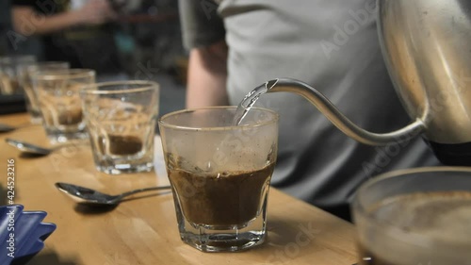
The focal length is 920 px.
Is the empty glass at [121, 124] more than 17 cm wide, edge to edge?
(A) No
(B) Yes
(A) No
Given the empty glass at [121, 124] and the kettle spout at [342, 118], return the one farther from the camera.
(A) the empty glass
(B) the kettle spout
(A) the empty glass
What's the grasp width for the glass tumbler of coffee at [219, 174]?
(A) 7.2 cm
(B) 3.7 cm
(A) 7.2 cm
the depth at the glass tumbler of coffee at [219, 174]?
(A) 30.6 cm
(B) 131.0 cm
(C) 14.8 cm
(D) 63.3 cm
(D) 63.3 cm
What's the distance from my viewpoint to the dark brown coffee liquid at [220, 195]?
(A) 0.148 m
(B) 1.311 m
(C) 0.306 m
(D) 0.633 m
(D) 0.633 m
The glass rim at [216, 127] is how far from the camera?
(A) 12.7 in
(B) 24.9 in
(B) 24.9 in
